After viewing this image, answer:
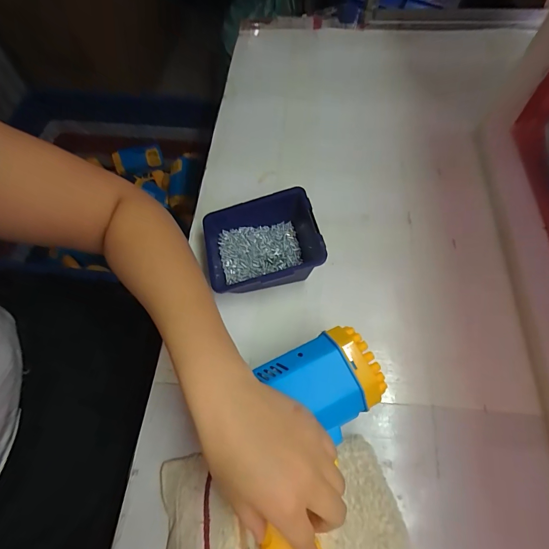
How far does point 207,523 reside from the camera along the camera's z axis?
279 mm

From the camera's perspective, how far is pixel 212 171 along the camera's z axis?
1.644ft

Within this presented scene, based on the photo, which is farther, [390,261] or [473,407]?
[390,261]

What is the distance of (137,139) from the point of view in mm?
1154

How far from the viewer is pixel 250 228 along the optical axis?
0.429 metres

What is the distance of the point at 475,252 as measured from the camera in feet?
1.407

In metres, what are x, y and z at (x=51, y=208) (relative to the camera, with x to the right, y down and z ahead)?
(-0.183, -0.054, 0.284)

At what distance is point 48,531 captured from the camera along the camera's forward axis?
33.2cm

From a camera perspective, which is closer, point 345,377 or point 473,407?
point 345,377

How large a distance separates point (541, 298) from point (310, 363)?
0.971 feet

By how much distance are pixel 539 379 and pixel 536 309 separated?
0.079m

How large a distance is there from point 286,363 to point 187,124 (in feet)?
3.236

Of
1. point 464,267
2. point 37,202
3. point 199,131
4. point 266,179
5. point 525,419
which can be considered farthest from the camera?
point 199,131

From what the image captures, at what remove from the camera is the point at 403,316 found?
15.60 inches

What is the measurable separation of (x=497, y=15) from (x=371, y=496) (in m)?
0.833

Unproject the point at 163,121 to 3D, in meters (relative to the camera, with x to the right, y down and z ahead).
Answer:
(-0.351, -0.485, 1.101)

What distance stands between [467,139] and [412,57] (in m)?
0.244

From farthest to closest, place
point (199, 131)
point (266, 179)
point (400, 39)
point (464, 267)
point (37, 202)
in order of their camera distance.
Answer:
1. point (199, 131)
2. point (400, 39)
3. point (266, 179)
4. point (464, 267)
5. point (37, 202)

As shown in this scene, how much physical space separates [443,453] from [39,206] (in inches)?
16.28

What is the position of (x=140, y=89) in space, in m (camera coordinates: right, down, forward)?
(-0.468, -0.645, 1.210)

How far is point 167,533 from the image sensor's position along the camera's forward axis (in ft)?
0.955

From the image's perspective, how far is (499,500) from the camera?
0.300 metres

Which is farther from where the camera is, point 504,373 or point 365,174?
point 365,174
